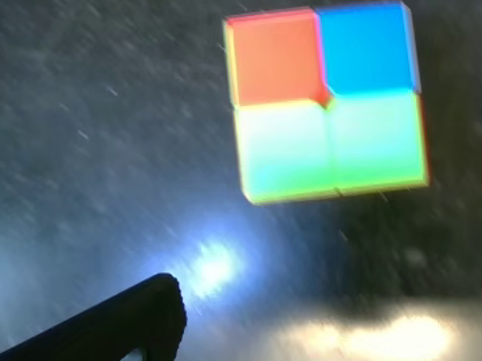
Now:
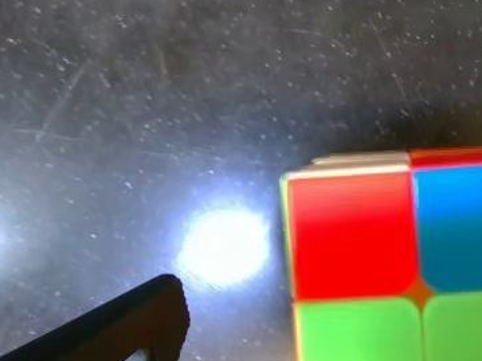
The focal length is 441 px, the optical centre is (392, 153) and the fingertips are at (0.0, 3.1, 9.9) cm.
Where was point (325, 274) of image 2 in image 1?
[257, 85]
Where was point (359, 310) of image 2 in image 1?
[280, 109]
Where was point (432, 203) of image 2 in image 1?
[333, 35]
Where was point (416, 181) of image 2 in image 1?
[321, 23]
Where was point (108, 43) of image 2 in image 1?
out of view
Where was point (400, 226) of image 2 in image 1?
[310, 50]
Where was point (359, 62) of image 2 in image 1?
out of view
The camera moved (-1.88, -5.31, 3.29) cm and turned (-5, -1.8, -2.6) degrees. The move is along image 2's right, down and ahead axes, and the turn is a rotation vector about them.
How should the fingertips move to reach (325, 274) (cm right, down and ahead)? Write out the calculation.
In image 1: (257, 85)
Lens distortion: small
Corrected for the turn = (257, 85) rotated by (5, 1.8, 2.6) degrees = (274, 40)
Parallax in y = 40 - 274 = -234 px
Pixels from centre = 40 - 153 = -113 px
Depth = (focal length * move down - pixels from centre * move ahead) / parallax = (441 * (-5.31) - (-113) * 3.29) / (-234) = (-2341.71 - (-371.77)) / (-234) = -1969.94 / (-234) = 8.4 cm
Right of the camera = (x - centre x) * depth / focal length = (325 - 392) * 8.4 / 441 = -1.3 cm
Down from the camera = (y - centre y) * depth / focal length = (274 - 153) * 8.4 / 441 = 2.3 cm
Offset = (right, down, depth) - fingertips = (-1.3, 2.3, 8.4) - (0.0, 3.1, 9.9) = (-1.3, -0.8, -1.5) cm
Between the fingers? maybe
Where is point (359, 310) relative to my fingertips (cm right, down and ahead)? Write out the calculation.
In image 1: (280, 109)
Lens distortion: small
Corrected for the turn = (280, 109) rotated by (5, 1.8, 2.6) degrees = (296, 65)
Parallax in y = 65 - 310 = -245 px
Pixels from centre = 65 - 153 = -88 px
Depth = (focal length * move down - pixels from centre * move ahead) / parallax = (441 * (-5.31) - (-88) * 3.29) / (-245) = (-2341.71 - (-289.52)) / (-245) = -2052.19 / (-245) = 8.4 cm
Right of the camera = (x - centre x) * depth / focal length = (359 - 392) * 8.4 / 441 = -0.6 cm
Down from the camera = (y - centre y) * depth / focal length = (310 - 153) * 8.4 / 441 = 3.0 cm
Offset = (right, down, depth) - fingertips = (-0.6, 3.0, 8.4) - (0.0, 3.1, 9.9) = (-0.6, -0.1, -1.5) cm
Between the fingers? yes
